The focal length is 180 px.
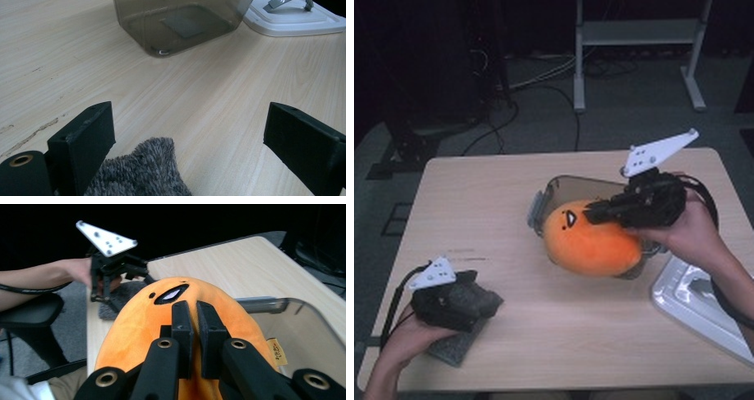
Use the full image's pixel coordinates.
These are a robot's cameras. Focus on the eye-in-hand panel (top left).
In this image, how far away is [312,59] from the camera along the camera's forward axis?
0.980 ft

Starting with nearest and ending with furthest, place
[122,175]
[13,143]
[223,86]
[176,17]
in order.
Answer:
[122,175], [13,143], [176,17], [223,86]

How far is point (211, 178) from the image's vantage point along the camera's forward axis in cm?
15.7

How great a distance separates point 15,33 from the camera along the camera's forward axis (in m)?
0.256

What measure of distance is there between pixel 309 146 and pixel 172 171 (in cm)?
10.4

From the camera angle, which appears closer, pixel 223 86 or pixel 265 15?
pixel 223 86

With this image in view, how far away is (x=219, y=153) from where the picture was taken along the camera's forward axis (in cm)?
17.4

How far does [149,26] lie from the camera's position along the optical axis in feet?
0.730

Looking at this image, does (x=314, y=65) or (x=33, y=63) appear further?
(x=314, y=65)

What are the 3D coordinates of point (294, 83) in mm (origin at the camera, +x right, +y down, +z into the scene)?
(175, -21, 254)

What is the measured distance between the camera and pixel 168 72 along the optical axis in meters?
0.238

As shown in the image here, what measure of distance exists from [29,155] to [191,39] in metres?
0.235

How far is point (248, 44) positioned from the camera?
306mm

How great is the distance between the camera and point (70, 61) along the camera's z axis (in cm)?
23.2

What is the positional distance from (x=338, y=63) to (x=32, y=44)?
478 millimetres

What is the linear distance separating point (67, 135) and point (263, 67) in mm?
278

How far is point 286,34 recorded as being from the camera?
335mm

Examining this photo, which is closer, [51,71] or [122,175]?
[122,175]

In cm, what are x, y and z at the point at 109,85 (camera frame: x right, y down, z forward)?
(-7.6, -1.5, 21.3)

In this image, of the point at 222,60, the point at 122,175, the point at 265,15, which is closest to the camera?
the point at 122,175

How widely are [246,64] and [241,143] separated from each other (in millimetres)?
136

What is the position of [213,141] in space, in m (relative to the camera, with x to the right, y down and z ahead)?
(0.041, 0.045, 0.180)

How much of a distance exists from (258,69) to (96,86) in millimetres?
226
